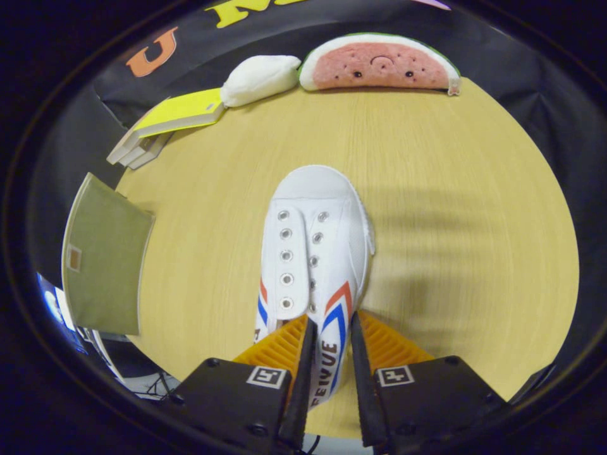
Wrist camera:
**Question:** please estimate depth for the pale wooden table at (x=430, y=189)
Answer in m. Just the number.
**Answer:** 0.167

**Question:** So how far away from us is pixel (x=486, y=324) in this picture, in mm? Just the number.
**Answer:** 100

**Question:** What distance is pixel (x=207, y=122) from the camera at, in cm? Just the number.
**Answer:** 36.5

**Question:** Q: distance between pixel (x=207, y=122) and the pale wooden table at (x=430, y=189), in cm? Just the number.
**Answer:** 46.3

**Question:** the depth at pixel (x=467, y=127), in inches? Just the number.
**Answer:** 7.4

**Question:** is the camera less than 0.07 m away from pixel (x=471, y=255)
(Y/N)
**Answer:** N

